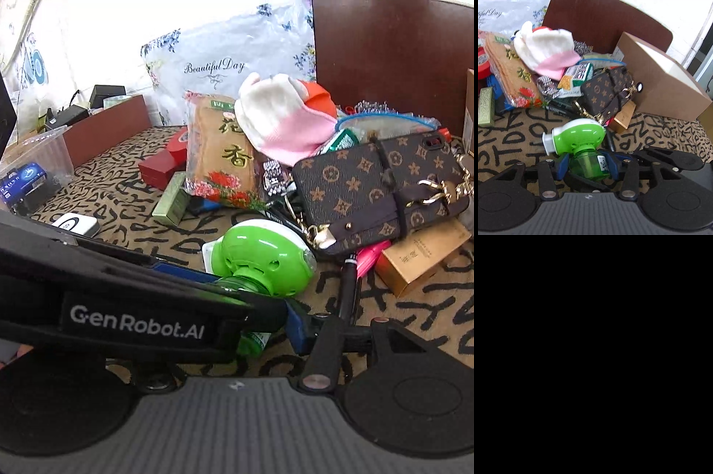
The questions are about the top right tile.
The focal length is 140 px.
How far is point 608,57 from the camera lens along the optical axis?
0.901ft

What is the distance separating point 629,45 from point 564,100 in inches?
10.79

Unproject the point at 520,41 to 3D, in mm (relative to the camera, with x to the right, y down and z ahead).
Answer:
(-136, -142, 189)

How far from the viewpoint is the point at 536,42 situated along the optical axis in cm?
18.6

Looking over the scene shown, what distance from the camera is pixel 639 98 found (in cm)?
30.1

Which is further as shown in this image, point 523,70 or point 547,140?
point 523,70

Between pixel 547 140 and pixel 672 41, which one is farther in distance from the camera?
pixel 672 41

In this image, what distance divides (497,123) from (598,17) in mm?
431

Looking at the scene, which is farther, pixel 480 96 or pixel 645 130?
pixel 645 130

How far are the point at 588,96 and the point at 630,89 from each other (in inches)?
4.65

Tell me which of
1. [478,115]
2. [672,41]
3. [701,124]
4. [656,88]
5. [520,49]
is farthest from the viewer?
[672,41]

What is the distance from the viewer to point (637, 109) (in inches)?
12.17

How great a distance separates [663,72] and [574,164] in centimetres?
23.2

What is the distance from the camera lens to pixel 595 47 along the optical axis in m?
0.448

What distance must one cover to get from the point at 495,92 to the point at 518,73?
0.056 metres

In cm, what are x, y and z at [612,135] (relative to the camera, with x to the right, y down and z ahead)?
(3.1, 3.3, 24.4)

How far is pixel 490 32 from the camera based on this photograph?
17.7 cm

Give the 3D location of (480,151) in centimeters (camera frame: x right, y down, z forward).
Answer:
(-15.7, 4.5, 13.0)

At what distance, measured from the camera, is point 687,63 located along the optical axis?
1.941 ft

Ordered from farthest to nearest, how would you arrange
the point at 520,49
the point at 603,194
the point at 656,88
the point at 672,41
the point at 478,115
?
the point at 672,41, the point at 656,88, the point at 520,49, the point at 478,115, the point at 603,194

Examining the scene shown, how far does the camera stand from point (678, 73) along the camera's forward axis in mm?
490

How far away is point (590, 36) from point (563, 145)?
414 millimetres

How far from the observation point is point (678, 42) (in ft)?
1.670
